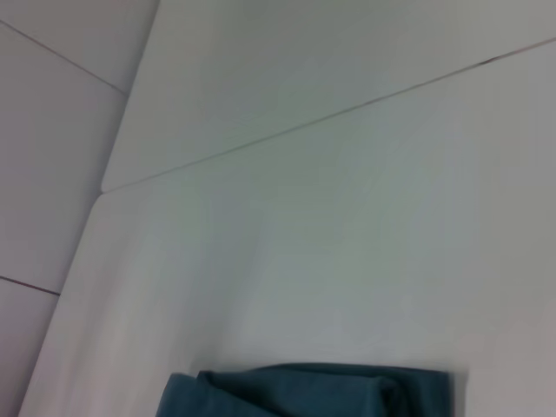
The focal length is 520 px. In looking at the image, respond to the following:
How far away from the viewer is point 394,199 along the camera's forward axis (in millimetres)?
420

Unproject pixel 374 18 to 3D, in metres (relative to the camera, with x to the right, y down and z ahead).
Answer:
(0.092, -0.193, 0.533)

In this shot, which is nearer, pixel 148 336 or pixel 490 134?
pixel 490 134

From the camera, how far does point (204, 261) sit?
23.23 inches

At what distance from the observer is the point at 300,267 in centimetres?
47.0

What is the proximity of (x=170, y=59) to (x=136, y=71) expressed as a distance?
151 millimetres

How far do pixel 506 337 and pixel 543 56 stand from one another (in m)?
0.20

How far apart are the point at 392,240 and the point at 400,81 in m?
0.15

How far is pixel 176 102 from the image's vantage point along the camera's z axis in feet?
2.71

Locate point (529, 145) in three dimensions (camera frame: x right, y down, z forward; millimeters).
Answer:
(164, -43, 353)

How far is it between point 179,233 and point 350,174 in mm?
276

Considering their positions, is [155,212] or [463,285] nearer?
[463,285]

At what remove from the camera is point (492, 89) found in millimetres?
393

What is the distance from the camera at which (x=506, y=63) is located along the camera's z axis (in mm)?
394

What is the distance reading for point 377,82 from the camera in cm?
49.1

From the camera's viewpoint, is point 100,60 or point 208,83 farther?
point 100,60

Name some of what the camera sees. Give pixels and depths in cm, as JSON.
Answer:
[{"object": "shirt", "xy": [304, 390], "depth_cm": 40.1}]

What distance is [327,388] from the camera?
1.271ft
